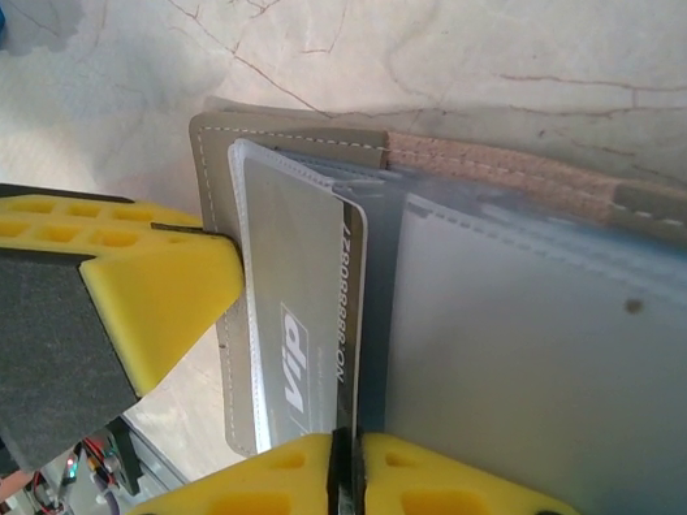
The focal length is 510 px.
Prompt: I need to know which of the spot at pixel [216, 219] and the spot at pixel [320, 429] is farther from the camera.
Response: The spot at pixel [216, 219] is further away.

Prompt: Based on this photo, what's the distance between the spot at pixel [424, 269] and the spot at pixel [147, 135], in inches?
Response: My estimate is 4.4in.

Prompt: I'm trying to tell which is farther from the camera, the spot at pixel [561, 117] or the spot at pixel [147, 135].
Response: The spot at pixel [147, 135].

